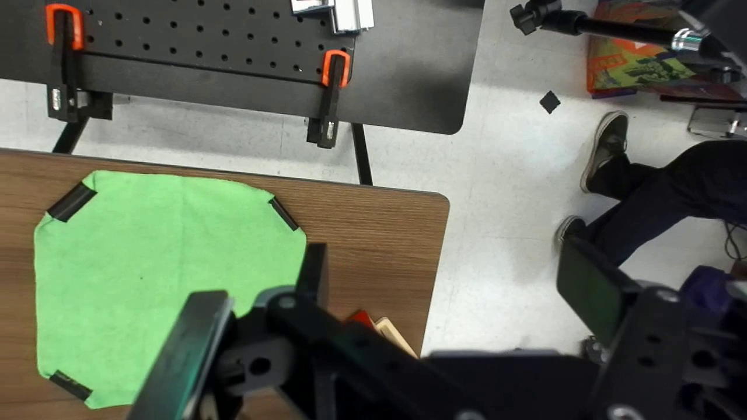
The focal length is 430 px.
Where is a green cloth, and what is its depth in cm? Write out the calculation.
Pixel: (157, 256)
Edges: (36, 341), (251, 186)
Size in the image = sqrt((251 - 36)^2 + (341 - 186)^2) = 265 px
True size ≈ 30.1 cm
Depth = focal length * true size / size in the image = 430 * 30.1 / 265 = 48.8 cm
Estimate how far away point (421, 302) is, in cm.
59.6
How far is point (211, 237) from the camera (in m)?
0.511
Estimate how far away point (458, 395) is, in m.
0.073
